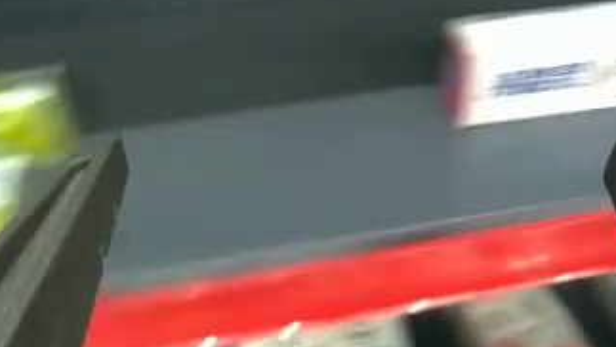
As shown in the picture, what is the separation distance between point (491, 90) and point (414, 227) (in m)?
0.115

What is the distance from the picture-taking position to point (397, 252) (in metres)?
0.344

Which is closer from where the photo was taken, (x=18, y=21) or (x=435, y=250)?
(x=435, y=250)

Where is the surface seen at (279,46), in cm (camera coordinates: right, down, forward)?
(-2.4, -10.2, 51.0)

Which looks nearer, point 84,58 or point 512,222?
point 512,222

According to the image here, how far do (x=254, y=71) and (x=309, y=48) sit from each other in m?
0.051

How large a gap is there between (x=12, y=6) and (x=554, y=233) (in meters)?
0.468

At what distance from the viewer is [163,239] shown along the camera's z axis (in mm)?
352

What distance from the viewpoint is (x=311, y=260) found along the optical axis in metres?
0.339

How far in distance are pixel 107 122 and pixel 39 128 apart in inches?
2.24

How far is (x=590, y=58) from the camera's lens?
0.395 m

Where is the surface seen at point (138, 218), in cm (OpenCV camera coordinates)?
(-9.9, 2.6, 36.7)

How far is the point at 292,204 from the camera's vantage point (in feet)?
1.206

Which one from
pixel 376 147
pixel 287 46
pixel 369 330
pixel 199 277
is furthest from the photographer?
pixel 369 330

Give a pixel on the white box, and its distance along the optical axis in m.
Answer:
[601, 52], 0.393 m

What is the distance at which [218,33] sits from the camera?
53.2 centimetres

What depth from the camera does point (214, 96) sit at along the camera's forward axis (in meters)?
0.463

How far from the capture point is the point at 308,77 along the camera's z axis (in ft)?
1.553
